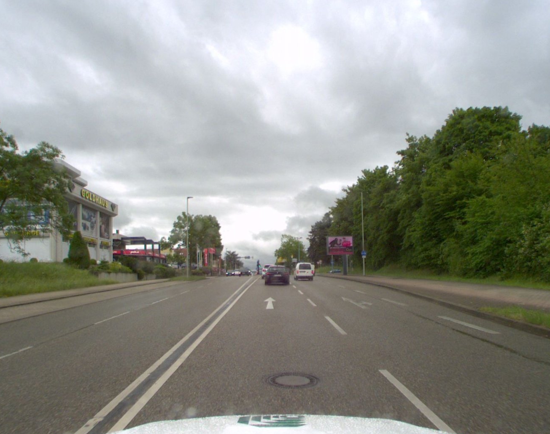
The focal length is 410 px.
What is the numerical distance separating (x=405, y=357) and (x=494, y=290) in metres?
14.2

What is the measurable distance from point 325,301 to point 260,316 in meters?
5.54

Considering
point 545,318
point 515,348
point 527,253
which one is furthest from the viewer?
point 527,253

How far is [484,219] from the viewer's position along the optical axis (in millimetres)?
28295

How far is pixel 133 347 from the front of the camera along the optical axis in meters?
7.53

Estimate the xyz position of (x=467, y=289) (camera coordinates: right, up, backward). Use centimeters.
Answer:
(905, -346, -1935)

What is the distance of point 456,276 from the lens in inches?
1141

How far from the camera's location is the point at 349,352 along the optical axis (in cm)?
697

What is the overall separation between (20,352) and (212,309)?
6.83m

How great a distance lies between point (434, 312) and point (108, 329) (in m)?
9.47

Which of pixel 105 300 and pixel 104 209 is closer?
pixel 105 300

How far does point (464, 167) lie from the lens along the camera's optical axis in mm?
33216

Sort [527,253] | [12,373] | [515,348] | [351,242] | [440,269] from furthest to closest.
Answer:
[351,242], [440,269], [527,253], [515,348], [12,373]

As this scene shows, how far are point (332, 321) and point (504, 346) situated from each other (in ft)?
13.9

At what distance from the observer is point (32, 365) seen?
6.40 meters

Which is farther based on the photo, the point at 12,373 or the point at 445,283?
the point at 445,283

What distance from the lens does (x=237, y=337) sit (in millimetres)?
8261

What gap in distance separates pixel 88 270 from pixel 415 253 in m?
31.4

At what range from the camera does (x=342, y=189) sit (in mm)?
73913

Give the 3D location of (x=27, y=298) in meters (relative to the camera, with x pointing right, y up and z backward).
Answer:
(-12.36, -4.04, -19.77)

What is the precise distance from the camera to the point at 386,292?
2094 centimetres

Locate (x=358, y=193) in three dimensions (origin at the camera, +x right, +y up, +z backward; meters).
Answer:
(11.96, 3.28, -60.49)
